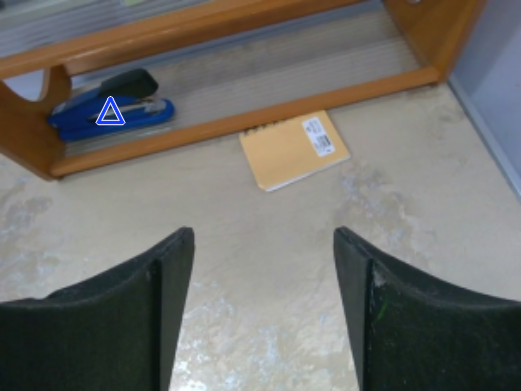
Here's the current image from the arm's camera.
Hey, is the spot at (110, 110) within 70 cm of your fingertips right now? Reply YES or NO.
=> YES
